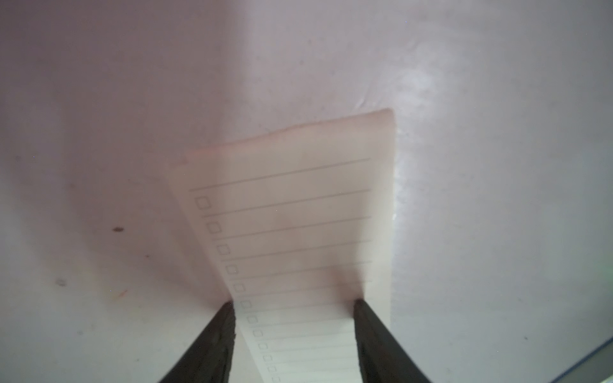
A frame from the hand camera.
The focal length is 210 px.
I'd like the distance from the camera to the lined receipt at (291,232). I'd estimate 7.7 cm.
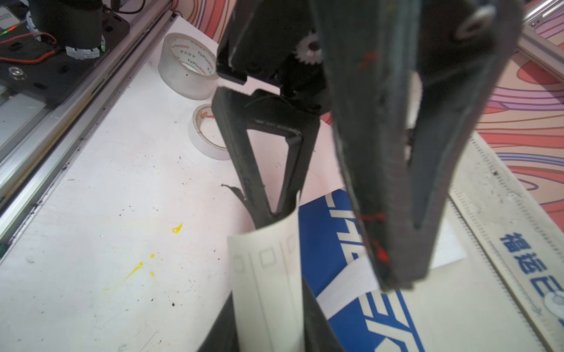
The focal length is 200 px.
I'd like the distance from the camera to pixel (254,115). I'd estimate 11.2 cm.
